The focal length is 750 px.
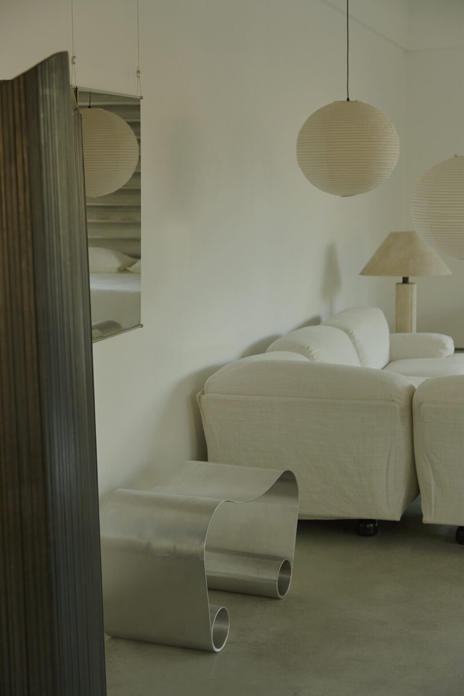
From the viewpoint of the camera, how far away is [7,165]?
838 mm

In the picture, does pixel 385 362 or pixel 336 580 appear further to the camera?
pixel 385 362

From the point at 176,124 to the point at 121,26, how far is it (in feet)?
1.73

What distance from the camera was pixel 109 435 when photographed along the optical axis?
8.93 feet

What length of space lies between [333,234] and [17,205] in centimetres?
475

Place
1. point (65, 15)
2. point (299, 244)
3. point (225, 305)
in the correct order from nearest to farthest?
point (65, 15)
point (225, 305)
point (299, 244)

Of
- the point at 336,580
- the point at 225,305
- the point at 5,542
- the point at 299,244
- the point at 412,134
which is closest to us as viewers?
the point at 5,542

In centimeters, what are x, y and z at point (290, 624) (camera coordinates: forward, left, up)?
(246, -19, -90)

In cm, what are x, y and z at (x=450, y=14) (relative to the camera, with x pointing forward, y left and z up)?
(717, -208, 317)

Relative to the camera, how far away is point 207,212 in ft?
11.3

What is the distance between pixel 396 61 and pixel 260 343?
4.13 meters

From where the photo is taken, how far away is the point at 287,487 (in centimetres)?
280

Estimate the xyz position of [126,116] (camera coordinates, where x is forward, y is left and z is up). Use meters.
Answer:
(2.67, 0.37, 0.82)

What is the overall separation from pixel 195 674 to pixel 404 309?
13.5ft

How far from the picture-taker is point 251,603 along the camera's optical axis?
8.65 feet

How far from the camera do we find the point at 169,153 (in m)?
3.07

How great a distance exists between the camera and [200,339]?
3.44 m

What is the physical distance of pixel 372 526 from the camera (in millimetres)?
3133

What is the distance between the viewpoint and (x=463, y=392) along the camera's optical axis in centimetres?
283

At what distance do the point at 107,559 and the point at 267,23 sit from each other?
305 centimetres

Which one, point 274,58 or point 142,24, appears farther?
point 274,58

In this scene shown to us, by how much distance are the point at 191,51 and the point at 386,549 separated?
2.24 m
